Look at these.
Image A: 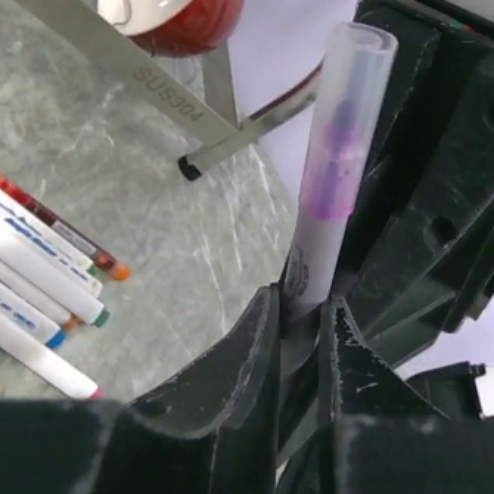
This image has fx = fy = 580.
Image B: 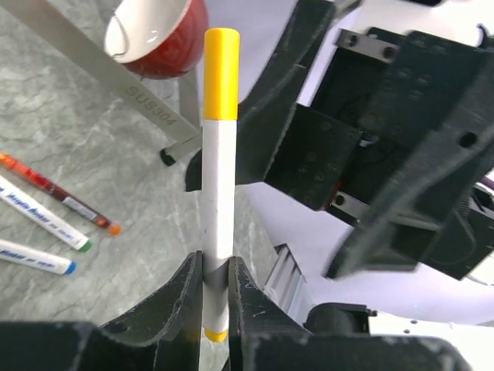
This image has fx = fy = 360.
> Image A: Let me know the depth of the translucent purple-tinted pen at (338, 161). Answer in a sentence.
The distance from the camera to the translucent purple-tinted pen at (338, 161) comes out to 11.7 centimeters.
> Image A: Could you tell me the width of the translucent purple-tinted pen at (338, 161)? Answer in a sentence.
The translucent purple-tinted pen at (338, 161) has a width of 1.2 centimeters.
